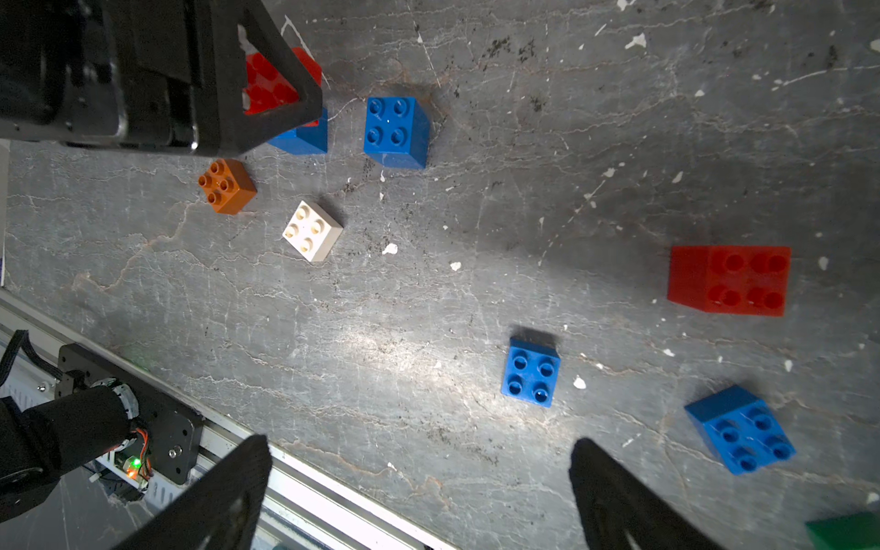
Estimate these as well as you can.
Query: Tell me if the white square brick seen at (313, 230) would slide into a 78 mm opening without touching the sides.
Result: yes
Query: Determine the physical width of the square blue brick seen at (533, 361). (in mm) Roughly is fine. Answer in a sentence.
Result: A gripper closing on the square blue brick seen at (533, 361) needs an opening of about 31 mm.
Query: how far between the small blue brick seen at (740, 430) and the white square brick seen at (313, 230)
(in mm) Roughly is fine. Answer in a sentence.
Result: The straight-line distance between the small blue brick seen at (740, 430) and the white square brick seen at (313, 230) is 289 mm.
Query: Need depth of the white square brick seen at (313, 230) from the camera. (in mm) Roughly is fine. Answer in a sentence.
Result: Relative to the camera, the white square brick seen at (313, 230) sits at a depth of 232 mm.
